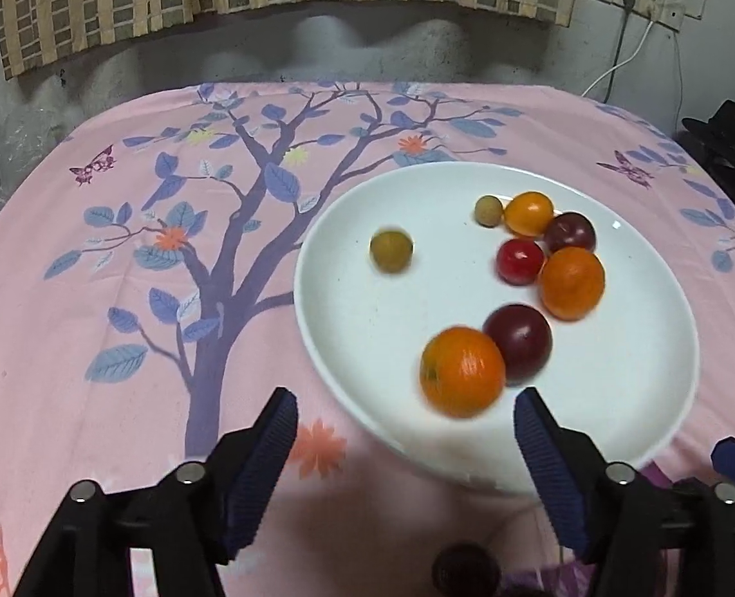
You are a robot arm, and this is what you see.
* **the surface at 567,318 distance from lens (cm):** 22.7
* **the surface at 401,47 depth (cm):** 79.4
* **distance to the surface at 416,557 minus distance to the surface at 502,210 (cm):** -13.3
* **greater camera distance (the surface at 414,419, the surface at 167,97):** surface at 167,97
